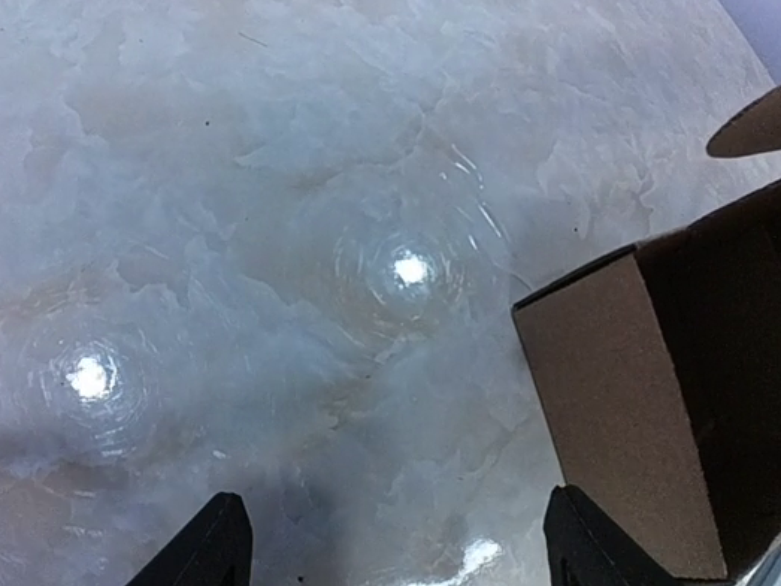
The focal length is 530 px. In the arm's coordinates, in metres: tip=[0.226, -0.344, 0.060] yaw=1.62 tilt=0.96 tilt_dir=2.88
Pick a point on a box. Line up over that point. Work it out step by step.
Box: pixel (698, 358)
Spot straight below the gripper: (321, 506)
Error right in the picture ≈ 0.182 m
Error up in the picture ≈ 0.053 m
Picture right, in the arm's axes = (cos(yaw), sin(yaw)) = (cos(1.62), sin(1.62)) = (-0.049, 0.999)
Picture up, in the arm's axes = (-sin(yaw), cos(yaw)) = (-0.999, -0.049)
Move = error right × picture right + error up × picture up = 0.182 × (-0.049, 0.999) + 0.053 × (-0.999, -0.049) = (-0.062, 0.179) m
Target = tip + move = (0.226, -0.344) + (-0.062, 0.179) = (0.164, -0.165) m
Length of the move = √((-0.062)² + 0.179²) = 0.189 m
Lined up to begin with (within 0.02 m)? 0.189 ≥ 0.02, so no
